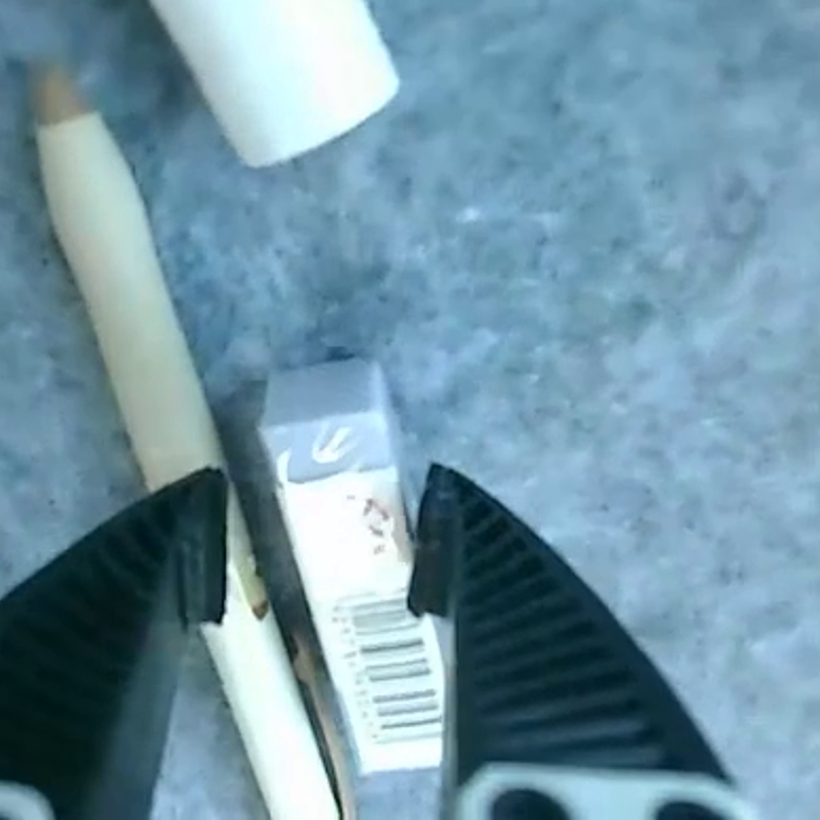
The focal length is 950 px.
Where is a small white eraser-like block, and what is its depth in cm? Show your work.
Pixel: (328, 438)
Edges: (304, 580), (413, 558)
Size in pixels = sqrt((413 - 304)^2 + (580 - 558)^2) = 111 px
Real size ≈ 1.4 cm
Depth = focal length * real size / size in pixels = 950 * 1.4 / 111 = 12.0 cm
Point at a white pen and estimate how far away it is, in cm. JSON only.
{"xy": [98, 216], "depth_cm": 11.5}
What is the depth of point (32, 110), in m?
0.12
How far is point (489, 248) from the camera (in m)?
0.12
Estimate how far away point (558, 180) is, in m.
0.12
